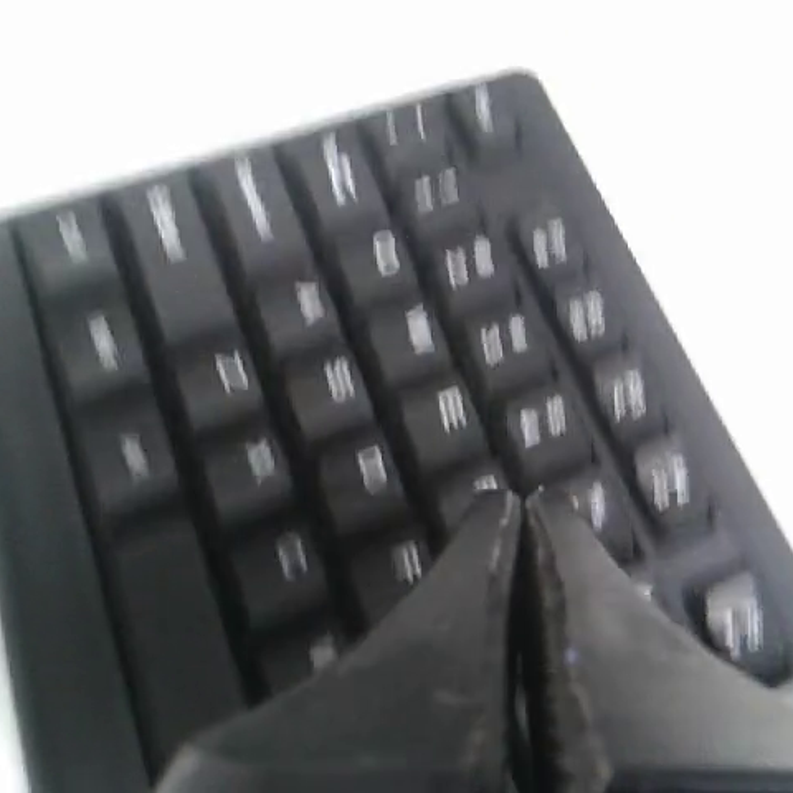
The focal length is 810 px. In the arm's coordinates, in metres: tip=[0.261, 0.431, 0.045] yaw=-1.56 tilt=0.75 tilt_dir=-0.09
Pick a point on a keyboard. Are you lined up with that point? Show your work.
Keyboard: at (268, 354)
Going straight down, the gripper lands at: (487, 625)
Gap right in the image ≈ -0.047 m
Gap up in the image ≈ 0.051 m
Image right, in the arm's axes = (cos(yaw), sin(yaw)) = (cos(-1.56), sin(-1.56)) = (0.011, -1.000)
Image up, in the arm's axes = (-sin(yaw), cos(yaw)) = (1.000, 0.011)
Move = gap right · image right + gap up · image up = -0.047 · (0.011, -1.000) + 0.051 · (1.000, 0.011) = (0.050, 0.048) m
Goal = tip + move = (0.261, 0.431) + (0.050, 0.048) = (0.311, 0.479) m
Distance to move = √(0.050² + 0.048²) = 0.069 m
Lined up (within 0.02 m)? 0.069 ≥ 0.02, so no
